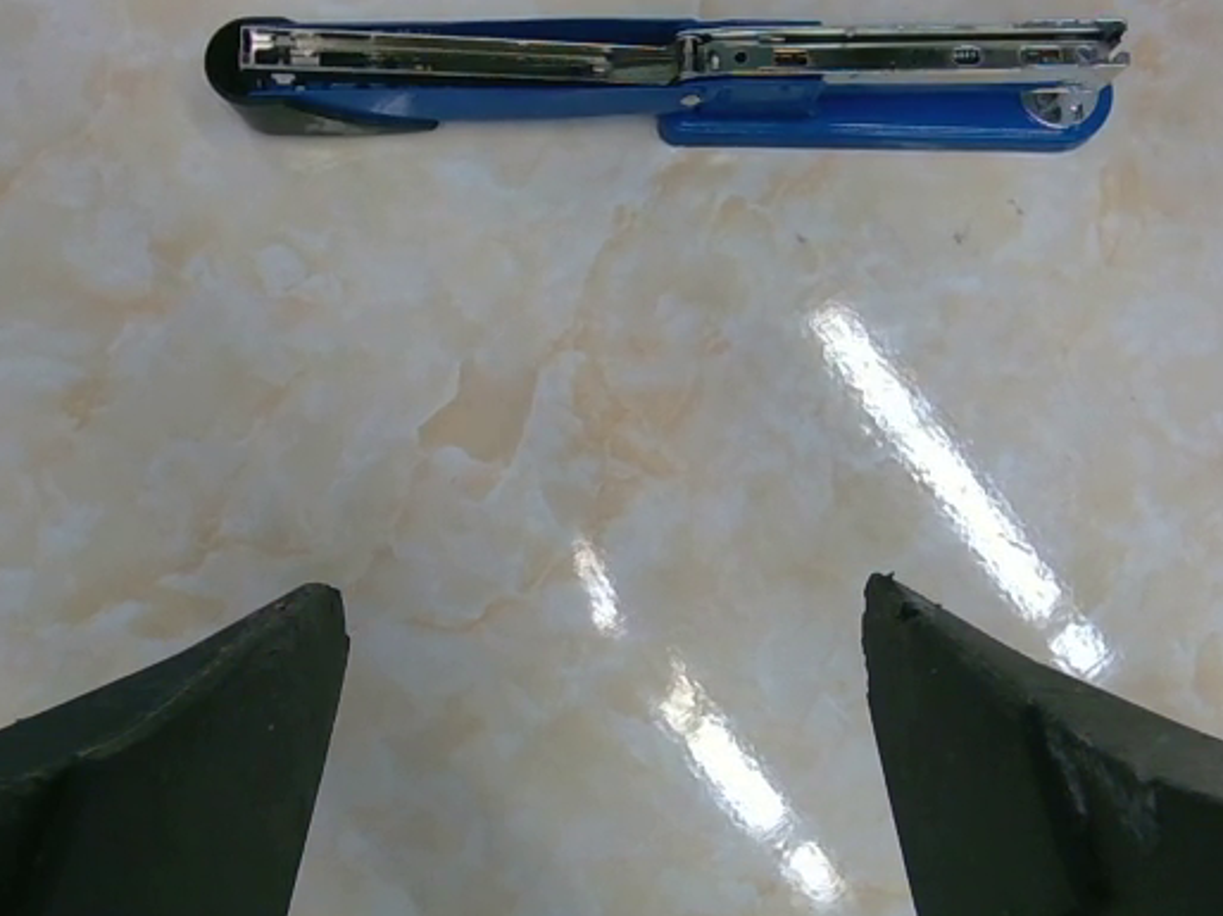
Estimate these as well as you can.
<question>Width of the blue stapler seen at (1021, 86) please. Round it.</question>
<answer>Something like 4 cm.</answer>
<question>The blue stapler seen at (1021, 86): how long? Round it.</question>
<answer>Probably 28 cm.</answer>
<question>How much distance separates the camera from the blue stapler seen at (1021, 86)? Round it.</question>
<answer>30 cm.</answer>
